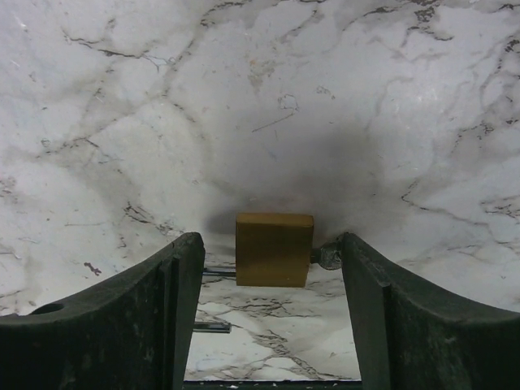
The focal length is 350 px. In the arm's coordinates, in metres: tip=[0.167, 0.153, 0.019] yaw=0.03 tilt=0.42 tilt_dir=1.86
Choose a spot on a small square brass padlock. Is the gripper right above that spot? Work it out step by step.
Small square brass padlock: pixel (273, 235)
Where the gripper would land: (271, 241)
Offset right in the image ≈ 0.002 m
Offset up in the image ≈ 0.005 m
Image right, in the arm's axes = (cos(yaw), sin(yaw)) = (cos(0.03), sin(0.03)) = (1.000, 0.030)
Image up, in the arm's axes = (-sin(yaw), cos(yaw)) = (-0.030, 1.000)
Move = offset right × image right + offset up × image up = 0.002 × (1.000, 0.030) + 0.005 × (-0.030, 1.000) = (0.002, 0.005) m
Goal = tip + move = (0.167, 0.153) + (0.002, 0.005) = (0.169, 0.158) m
Distance to move = √(0.002² + 0.005²) = 0.005 m
Lined up (within 0.02 m)? 0.005 < 0.02, so yes
